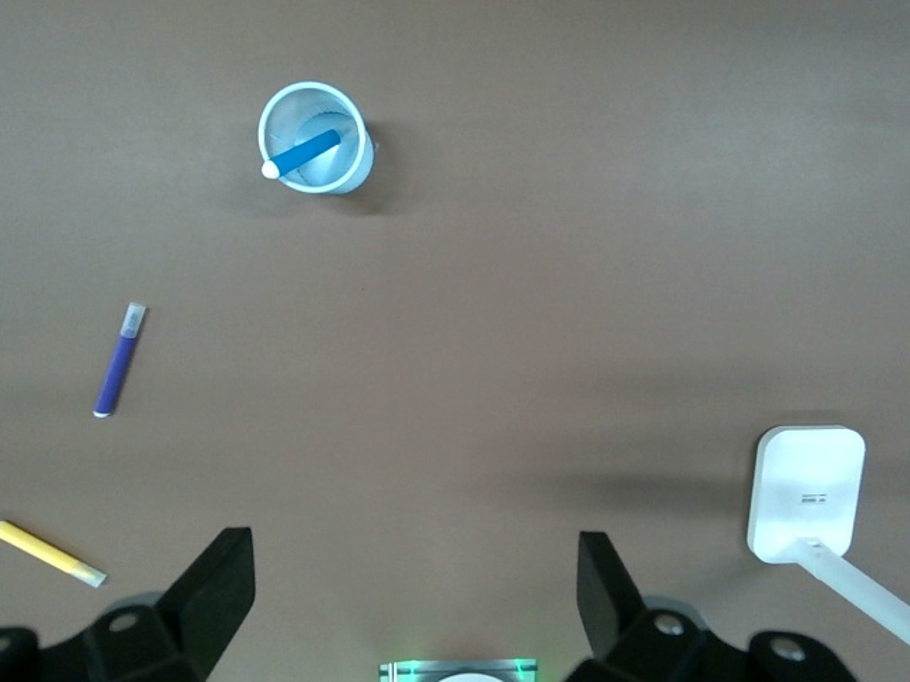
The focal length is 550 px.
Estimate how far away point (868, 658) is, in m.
0.699
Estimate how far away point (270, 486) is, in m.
0.626
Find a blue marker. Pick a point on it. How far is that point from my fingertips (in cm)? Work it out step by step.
Where the fingertips would meet: pixel (422, 543), depth ≈ 16.4 cm
Blue marker: pixel (128, 337), depth ≈ 58.0 cm
Ahead = object depth - fingertip depth = 58.0 - 16.4 = 41.6 cm
Right of the fingertips ≈ -34.0 cm
Down from the fingertips ≈ -6.6 cm
Straight-line distance = sqrt(ahead^2 + right^2 + down^2) = sqrt(41.6^2 + (-34.0)^2 + (-6.6)^2) = 54.1 cm
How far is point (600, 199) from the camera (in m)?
0.580
